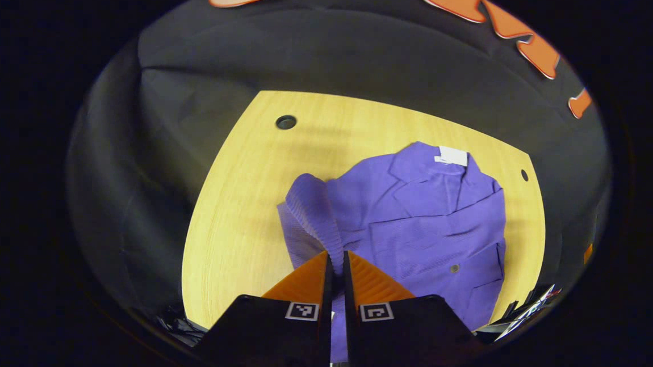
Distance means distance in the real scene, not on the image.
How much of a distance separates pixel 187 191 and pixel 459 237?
1160 mm

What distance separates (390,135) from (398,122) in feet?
0.234

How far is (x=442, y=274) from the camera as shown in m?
0.282

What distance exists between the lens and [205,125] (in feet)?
2.014

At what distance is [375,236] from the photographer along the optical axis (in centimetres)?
32.9

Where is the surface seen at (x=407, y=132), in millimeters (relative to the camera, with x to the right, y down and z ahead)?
(229, -165, 462)

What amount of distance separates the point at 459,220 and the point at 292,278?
1.344 ft

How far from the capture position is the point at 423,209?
354 mm

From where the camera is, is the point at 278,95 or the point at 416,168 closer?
the point at 416,168

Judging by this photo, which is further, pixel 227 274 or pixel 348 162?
pixel 348 162

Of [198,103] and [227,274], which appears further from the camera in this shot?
[198,103]

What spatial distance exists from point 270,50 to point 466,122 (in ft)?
2.181

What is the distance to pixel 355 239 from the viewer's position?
12.90 inches

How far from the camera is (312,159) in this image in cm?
41.1

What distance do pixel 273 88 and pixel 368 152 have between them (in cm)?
39.1

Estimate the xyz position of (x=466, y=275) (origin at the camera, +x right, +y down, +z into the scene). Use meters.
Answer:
(0.319, 0.247, 0.274)

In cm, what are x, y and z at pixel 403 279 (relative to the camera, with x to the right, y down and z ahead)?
(14.6, 21.4, 28.5)

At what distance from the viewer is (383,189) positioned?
1.237 ft

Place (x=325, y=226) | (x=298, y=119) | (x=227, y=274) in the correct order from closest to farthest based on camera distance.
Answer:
1. (x=325, y=226)
2. (x=227, y=274)
3. (x=298, y=119)

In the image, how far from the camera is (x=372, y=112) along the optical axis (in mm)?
488

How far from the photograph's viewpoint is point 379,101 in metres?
0.499

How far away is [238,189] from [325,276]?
0.334m

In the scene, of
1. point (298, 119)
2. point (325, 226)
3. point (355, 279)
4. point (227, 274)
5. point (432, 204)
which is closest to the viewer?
point (355, 279)
